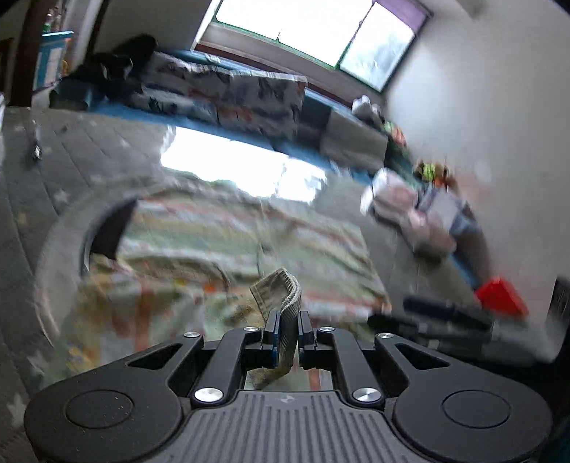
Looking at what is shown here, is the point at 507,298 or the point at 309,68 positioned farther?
the point at 309,68

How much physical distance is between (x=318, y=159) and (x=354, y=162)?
0.346 m

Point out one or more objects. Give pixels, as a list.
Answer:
- ribbed cuff (287,287)

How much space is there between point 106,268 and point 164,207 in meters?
0.122

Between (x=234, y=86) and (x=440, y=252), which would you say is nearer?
(x=440, y=252)

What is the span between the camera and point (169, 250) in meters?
0.257

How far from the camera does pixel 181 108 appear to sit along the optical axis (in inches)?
56.25

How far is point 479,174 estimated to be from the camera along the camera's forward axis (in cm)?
163.0

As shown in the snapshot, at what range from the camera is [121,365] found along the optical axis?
64 mm

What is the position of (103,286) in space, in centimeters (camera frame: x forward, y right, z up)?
(18.3, -14.9, -4.2)

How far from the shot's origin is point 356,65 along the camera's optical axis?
2.514m

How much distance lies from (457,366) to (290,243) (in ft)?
0.961

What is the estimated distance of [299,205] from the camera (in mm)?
449

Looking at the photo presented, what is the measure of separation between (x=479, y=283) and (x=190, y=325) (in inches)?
73.98

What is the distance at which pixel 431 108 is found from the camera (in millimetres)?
2126

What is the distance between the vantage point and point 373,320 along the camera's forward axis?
0.208 metres

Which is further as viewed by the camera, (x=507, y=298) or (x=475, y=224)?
(x=475, y=224)

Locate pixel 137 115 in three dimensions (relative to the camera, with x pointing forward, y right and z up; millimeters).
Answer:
(1216, -791, 639)
